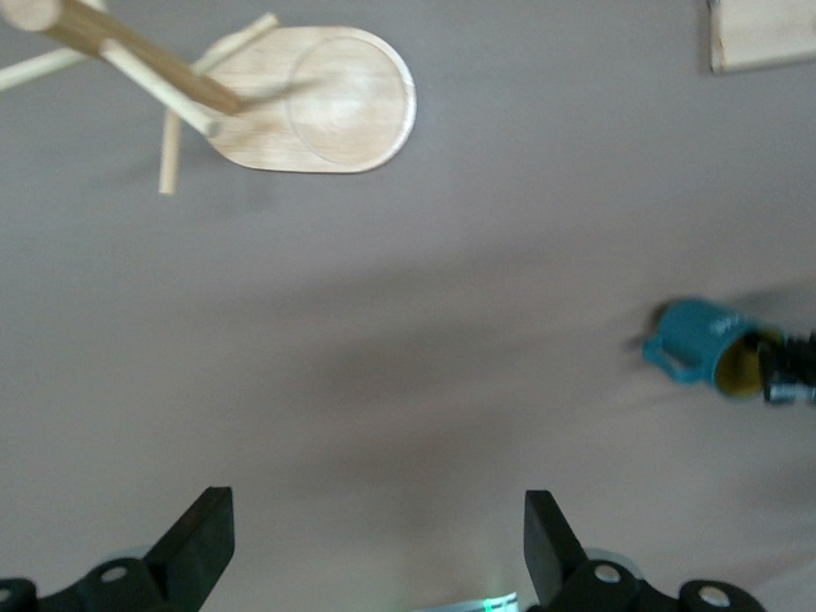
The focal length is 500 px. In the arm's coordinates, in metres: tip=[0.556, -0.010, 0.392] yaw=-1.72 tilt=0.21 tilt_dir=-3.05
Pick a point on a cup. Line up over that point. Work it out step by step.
Cup: pixel (704, 341)
Spot straight below the gripper: (384, 266)
Offset right in the image ≈ 0.312 m
Offset up in the image ≈ -0.062 m
Image right, in the arm's axes = (cos(yaw), sin(yaw)) = (cos(-1.72), sin(-1.72)) = (-0.149, -0.989)
Image up, in the arm's axes = (-sin(yaw), cos(yaw)) = (0.989, -0.149)
Move = offset right * image right + offset up * image up = 0.312 * (-0.149, -0.989) + (-0.062) * (0.989, -0.149) = (-0.108, -0.299) m
Goal = tip + move = (0.556, -0.010) + (-0.108, -0.299) = (0.448, -0.309) m
Length of the move = sqrt((-0.108)^2 + (-0.299)^2) = 0.318 m
Lined up already (within 0.02 m)? 0.318 >= 0.02, so no
